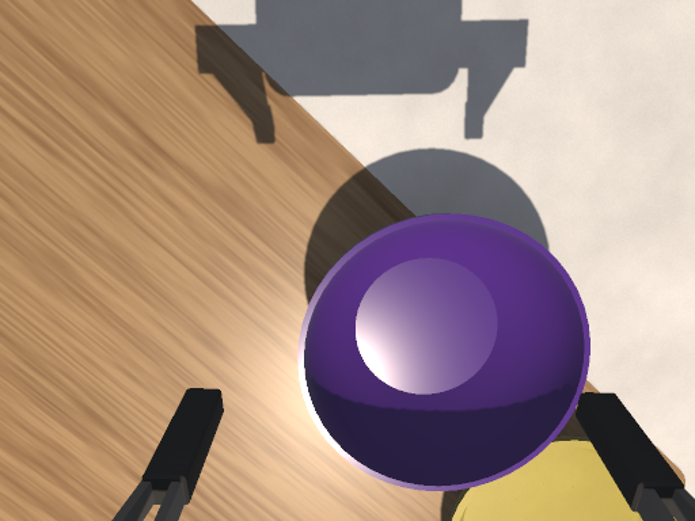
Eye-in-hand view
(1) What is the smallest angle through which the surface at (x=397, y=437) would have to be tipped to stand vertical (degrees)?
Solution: 31°
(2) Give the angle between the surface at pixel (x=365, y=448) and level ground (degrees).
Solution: 76°
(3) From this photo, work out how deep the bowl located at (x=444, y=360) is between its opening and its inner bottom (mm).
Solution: 42 millimeters
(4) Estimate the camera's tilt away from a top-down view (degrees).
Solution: 11°
